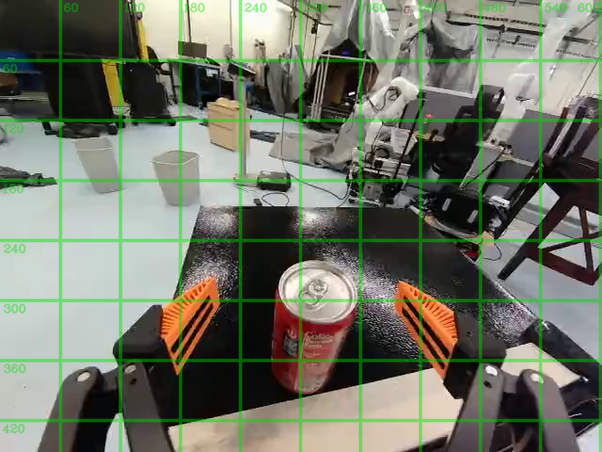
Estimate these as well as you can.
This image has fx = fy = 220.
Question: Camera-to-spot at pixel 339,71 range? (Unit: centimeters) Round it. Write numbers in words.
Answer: four hundred thirty-two centimetres

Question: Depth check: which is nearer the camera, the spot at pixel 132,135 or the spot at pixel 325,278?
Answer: the spot at pixel 325,278

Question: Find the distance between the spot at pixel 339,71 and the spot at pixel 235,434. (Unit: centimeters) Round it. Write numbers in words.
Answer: five hundred thirty-four centimetres

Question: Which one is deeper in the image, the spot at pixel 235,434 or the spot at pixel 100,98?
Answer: the spot at pixel 100,98

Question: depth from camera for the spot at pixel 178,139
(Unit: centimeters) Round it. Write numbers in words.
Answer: three hundred forty-four centimetres

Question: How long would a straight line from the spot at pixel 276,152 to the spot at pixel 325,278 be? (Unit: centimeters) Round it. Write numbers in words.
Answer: three hundred sixty-six centimetres

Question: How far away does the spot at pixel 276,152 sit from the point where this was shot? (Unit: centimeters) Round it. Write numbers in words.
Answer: three hundred fifty-three centimetres

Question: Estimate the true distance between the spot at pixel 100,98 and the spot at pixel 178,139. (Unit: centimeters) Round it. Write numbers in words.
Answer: ninety-eight centimetres

